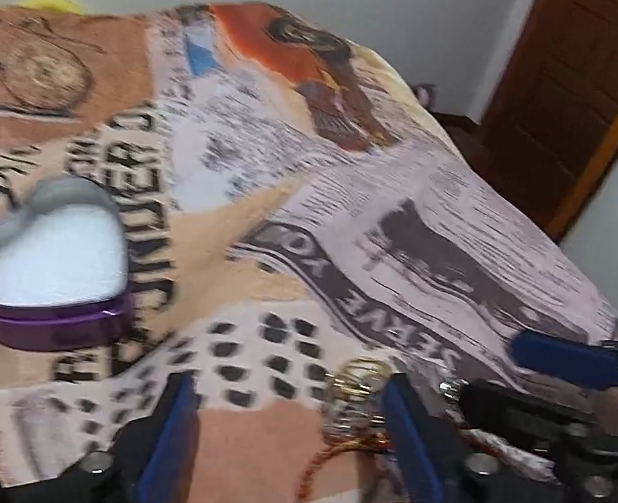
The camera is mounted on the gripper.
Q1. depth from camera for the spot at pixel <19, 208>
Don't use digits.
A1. Seven inches.

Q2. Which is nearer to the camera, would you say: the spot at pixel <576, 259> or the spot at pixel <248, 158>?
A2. The spot at pixel <248, 158>.

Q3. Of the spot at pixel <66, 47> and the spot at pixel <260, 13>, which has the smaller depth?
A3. The spot at pixel <66, 47>.

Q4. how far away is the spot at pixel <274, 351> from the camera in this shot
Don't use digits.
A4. Six inches.

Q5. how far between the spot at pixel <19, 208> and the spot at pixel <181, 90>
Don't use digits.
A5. Nine inches.

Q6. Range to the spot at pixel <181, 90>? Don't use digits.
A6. Fifteen inches.

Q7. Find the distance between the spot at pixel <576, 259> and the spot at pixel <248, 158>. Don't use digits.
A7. Forty-eight inches.

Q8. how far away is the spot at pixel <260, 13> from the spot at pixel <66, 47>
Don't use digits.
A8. Fourteen inches.

